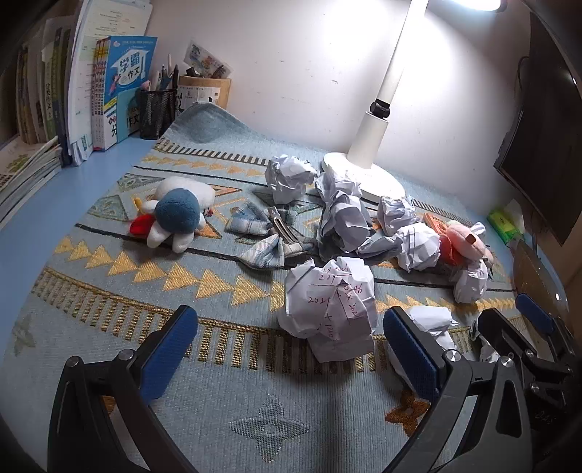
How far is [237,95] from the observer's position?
0.34m

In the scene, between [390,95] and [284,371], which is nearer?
[284,371]

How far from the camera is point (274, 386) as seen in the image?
11.2 centimetres

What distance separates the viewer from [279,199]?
9.41 inches

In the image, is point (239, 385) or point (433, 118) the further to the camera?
point (433, 118)

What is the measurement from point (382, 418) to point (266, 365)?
87mm

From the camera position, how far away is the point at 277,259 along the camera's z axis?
0.550ft

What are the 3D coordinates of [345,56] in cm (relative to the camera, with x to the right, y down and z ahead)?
(10.3, -33.7, 29.1)

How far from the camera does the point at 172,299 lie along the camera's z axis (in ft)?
0.45

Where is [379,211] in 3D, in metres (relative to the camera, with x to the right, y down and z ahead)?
(0.113, -0.039, 0.263)

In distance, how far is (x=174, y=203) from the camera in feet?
0.47

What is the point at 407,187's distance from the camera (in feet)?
1.36

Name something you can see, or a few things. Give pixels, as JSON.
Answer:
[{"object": "mesh cup", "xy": [157, 109]}, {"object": "monitor", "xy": [542, 120]}]

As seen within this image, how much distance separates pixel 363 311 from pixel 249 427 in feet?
0.30

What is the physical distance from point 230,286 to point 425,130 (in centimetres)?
48.3

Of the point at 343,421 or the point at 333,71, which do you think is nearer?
the point at 343,421

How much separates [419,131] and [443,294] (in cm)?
35.6

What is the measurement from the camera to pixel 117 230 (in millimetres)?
161
